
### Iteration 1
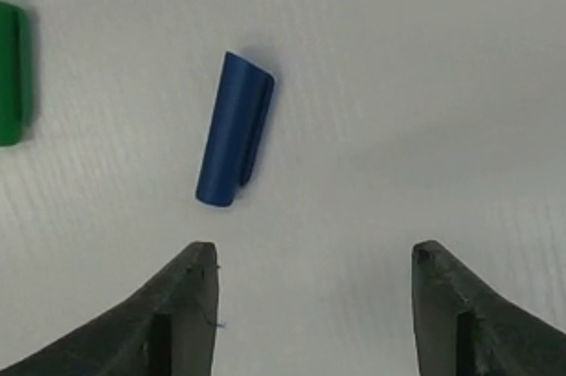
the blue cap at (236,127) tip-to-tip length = 4.0 cm.

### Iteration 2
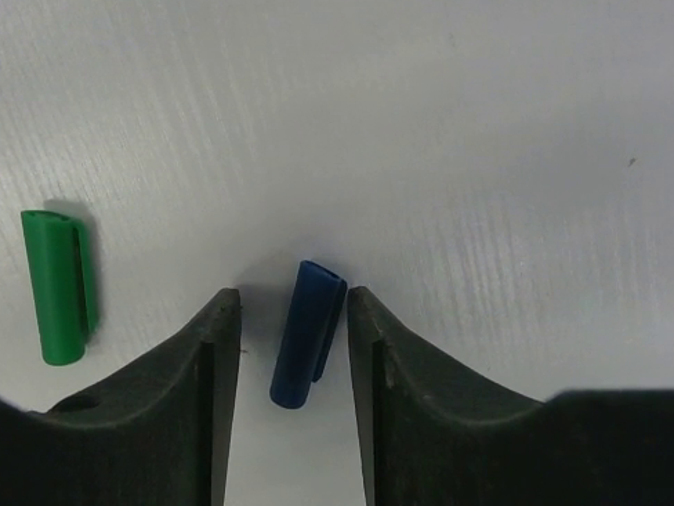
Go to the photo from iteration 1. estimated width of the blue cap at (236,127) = 1.4 cm.
